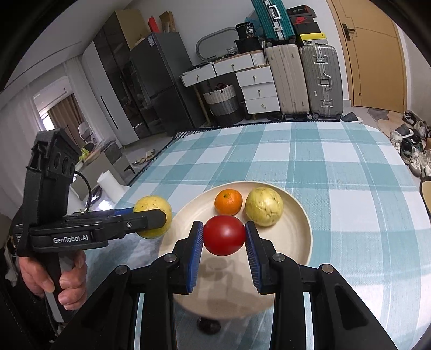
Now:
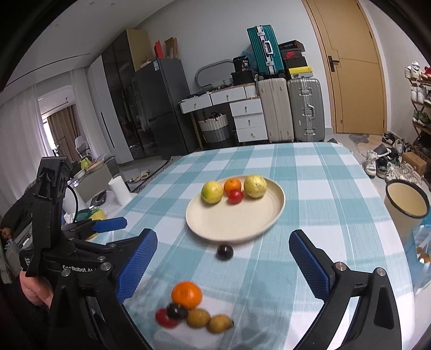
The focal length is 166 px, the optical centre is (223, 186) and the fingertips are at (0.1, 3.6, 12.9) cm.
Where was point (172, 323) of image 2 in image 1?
out of view
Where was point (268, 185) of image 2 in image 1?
[285, 203]
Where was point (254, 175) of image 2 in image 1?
[263, 189]
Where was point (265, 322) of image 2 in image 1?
out of view
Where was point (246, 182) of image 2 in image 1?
[249, 204]
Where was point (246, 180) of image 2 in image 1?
[250, 198]
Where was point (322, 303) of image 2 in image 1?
out of view
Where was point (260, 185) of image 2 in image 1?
[272, 210]
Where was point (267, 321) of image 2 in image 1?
out of view
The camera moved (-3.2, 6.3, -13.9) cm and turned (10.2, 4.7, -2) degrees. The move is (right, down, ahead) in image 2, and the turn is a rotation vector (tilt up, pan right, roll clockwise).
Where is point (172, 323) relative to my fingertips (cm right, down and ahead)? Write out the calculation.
In image 1: out of view, so can't triangulate
Depth by eye ≈ 14.2 cm
Right of the camera ≈ -6.1 cm
Down from the camera ≈ 16.5 cm
Offset = (right, down, depth) - fingertips = (-6.1, 16.5, 14.2) - (0.1, 3.6, 12.9) = (-6.2, 12.9, 1.3) cm
Would closing now pinch that exact spot? no
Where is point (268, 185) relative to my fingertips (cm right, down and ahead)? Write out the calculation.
In image 1: (285, 203)
Lens distortion: small
With the camera's turn undone = (285, 203) rotated by (-10.2, -4.7, 2) degrees = (271, 235)
Shift in y = 235 - 185 = 50 px
Pixels from centre = 235 - 186 = 49 px
Depth = (focal length * move down - pixels from centre * move ahead) / shift = (166 * 6.3 - 49 * (-13.9)) / 50 = (1045.8 - (-681.1)) / 50 = 1726.9 / 50 = 34.5 cm
Right of the camera ≈ 9.7 cm
Down from the camera ≈ -0.2 cm
Offset = (right, down, depth) - fingertips = (9.7, -0.2, 34.5) - (0.1, 3.6, 12.9) = (9.6, -3.8, 21.6) cm
Would closing now pinch that exact spot? no
